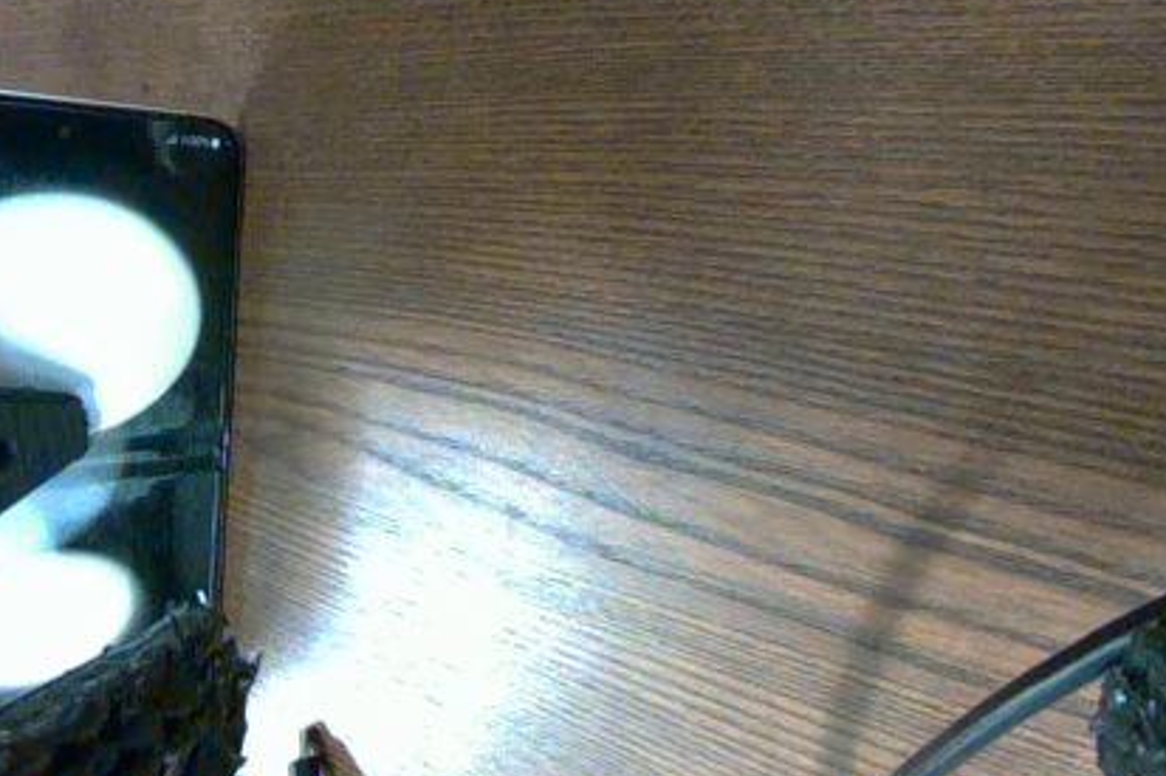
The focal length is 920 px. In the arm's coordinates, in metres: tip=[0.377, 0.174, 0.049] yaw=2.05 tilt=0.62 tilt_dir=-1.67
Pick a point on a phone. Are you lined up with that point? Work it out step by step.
Phone: at (38, 213)
Going straight down, the gripper lands at: (876, 517)
Error right in the picture ~ -0.174 m
Error up in the picture ~ 0.047 m
Picture right, in the arm's axes = (cos(yaw), sin(yaw)) = (cos(2.05), sin(2.05)) = (-0.461, 0.887)
Picture up, in the arm's axes = (-sin(yaw), cos(yaw)) = (-0.887, -0.461)
Move = error right * picture right + error up * picture up = -0.174 * (-0.461, 0.887) + 0.047 * (-0.887, -0.461) = (0.039, -0.176) m
New position = tip + move = (0.377, 0.174) + (0.039, -0.176) = (0.416, -0.002) m
Length of the move = sqrt(0.039**2 + (-0.176)**2) = 0.180 m
Lined up (within 0.02 m)? 0.180 >= 0.02, so no
